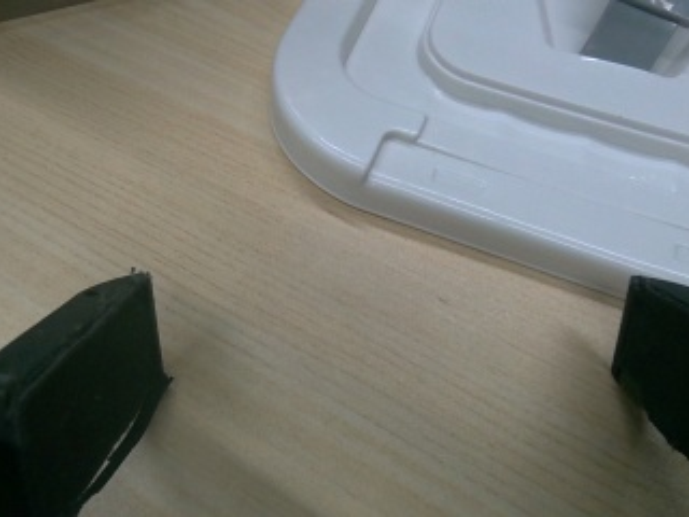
| the spot at pixel (x=257, y=78) camera depth | 13.5 centimetres. |
| viewer distance to the spot at pixel (x=519, y=309) | 10.2 centimetres. |
| viewer distance to the spot at pixel (x=151, y=470) | 8.7 centimetres. |
| the spot at pixel (x=489, y=399) distance from viewpoint | 9.3 centimetres. |
| the spot at pixel (x=513, y=50) z-depth | 12.4 centimetres. |
